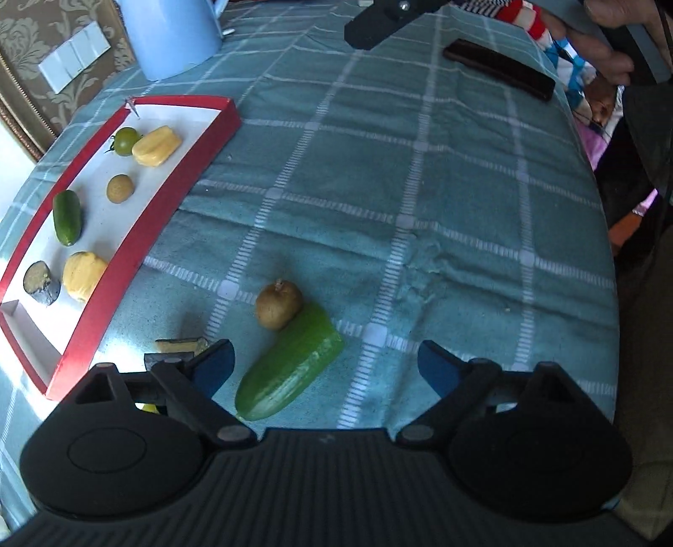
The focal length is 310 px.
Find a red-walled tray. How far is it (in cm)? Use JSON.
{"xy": [73, 338], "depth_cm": 16.9}
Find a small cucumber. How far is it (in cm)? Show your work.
Location: (309, 342)
Opposite edges: (268, 351), (306, 386)
Apparent span = √((306 - 268)² + (386 - 351)²) = 52 px
Physical span ≈ 2.9 cm
Depth = focal length · physical span / apparent span = 310 · 2.9 / 52 = 17.3 cm
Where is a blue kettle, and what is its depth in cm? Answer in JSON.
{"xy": [171, 35], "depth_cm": 33.9}
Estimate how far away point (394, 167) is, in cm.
25.3
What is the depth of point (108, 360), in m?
0.193
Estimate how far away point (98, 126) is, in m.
0.363
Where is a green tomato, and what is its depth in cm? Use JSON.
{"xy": [125, 137], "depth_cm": 27.6}
